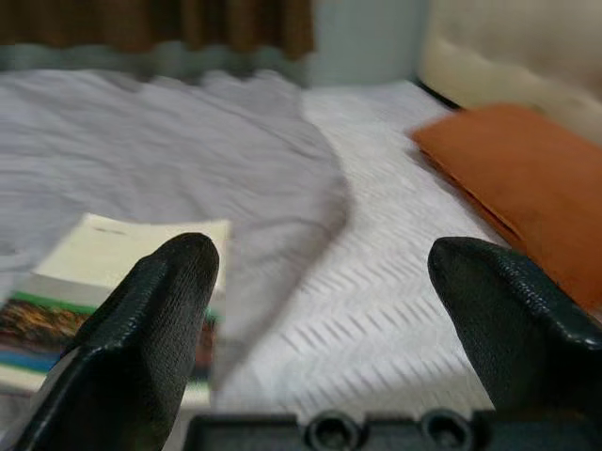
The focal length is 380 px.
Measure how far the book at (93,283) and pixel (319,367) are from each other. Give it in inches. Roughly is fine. ~10 inches
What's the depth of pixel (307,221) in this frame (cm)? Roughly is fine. ~50 centimetres
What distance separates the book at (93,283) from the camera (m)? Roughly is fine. ~0.41 metres
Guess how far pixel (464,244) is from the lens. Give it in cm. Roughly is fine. ~9 centimetres
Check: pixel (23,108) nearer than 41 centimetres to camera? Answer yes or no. no
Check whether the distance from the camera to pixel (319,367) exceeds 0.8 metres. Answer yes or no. no
